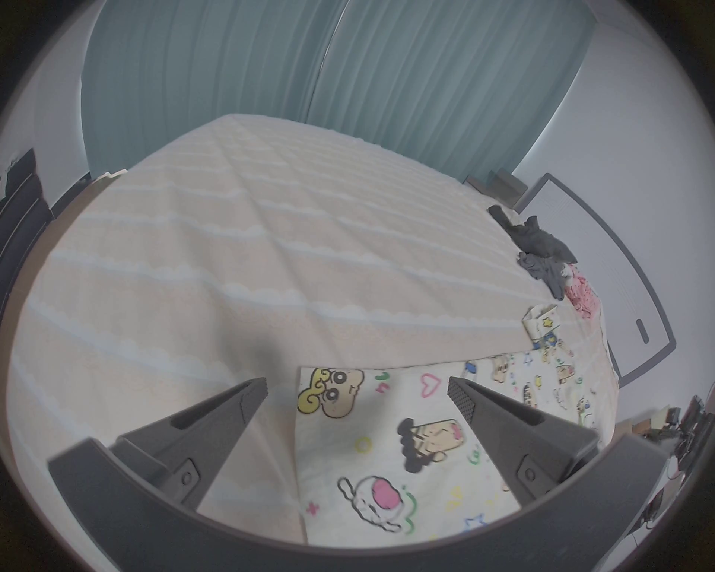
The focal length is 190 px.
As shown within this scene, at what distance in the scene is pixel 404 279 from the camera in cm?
23.8

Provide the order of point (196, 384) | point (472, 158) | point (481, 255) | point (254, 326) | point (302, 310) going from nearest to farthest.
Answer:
point (196, 384), point (254, 326), point (302, 310), point (481, 255), point (472, 158)

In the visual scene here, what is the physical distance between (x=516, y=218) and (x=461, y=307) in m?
1.093

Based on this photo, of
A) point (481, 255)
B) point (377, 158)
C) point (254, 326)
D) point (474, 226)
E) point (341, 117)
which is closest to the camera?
point (254, 326)

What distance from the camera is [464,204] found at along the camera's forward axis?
64.3 cm

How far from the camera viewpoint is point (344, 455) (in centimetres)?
10.0

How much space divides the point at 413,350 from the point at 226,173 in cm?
37.2

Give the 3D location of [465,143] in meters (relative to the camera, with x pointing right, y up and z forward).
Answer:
(0.777, 1.021, 1.066)

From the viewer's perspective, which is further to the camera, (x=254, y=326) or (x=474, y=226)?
(x=474, y=226)

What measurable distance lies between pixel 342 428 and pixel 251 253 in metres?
0.172

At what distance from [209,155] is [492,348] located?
0.590m

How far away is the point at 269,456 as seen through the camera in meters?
0.089

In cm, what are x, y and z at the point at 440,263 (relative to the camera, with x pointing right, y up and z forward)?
(13.5, 3.7, 29.7)

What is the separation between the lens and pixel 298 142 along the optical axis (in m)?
0.459

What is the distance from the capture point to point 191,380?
9.8 centimetres

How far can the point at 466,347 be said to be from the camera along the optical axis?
20.1 centimetres

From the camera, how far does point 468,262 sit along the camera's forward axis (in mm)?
341

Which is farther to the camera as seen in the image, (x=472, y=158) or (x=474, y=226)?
(x=472, y=158)

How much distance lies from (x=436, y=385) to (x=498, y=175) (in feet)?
6.470

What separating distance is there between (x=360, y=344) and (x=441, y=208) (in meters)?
0.483

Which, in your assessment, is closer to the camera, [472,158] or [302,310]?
[302,310]

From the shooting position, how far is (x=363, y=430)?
11.4 centimetres

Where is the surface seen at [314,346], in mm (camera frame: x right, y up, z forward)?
(-33, -47, 145)
